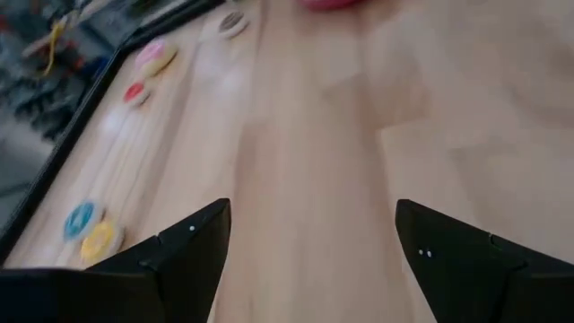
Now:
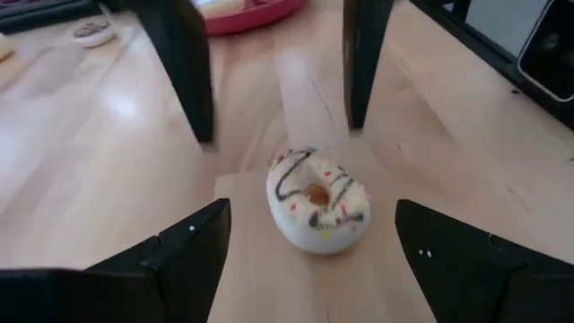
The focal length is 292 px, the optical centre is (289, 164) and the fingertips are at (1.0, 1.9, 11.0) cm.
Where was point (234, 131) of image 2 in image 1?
[382, 90]
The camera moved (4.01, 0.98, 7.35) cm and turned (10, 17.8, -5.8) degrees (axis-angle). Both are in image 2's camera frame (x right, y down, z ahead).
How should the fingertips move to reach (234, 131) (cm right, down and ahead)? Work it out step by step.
Same point in image 1: (382, 90)
Lens distortion: small
Corrected for the turn = (382, 90) rotated by (-10, -17.8, 5.8) degrees = (291, 150)
Disparity in x = 291 - 234 = 57 px
Pixels from centre = 291 - 289 = 2 px
Depth = (focal length * move right - pixels from centre * move ahead) / disparity = (292 * 4.01 - 2 * 7.35) / 57 = (1170.92 - 14.7) / 57 = 1156.22 / 57 = 20.3 cm
Right of the camera = (x - centre x) * depth / focal length = (234 - 289) * 20.3 / 292 = -3.8 cm
Down from the camera = (y - centre y) * depth / focal length = (131 - 164) * 20.3 / 292 = -2.3 cm
Offset = (right, down, depth) - fingertips = (-3.8, -2.3, 20.3) - (1.0, 1.9, 11.0) = (-4.8, -4.2, 9.3) cm
Between the fingers? no
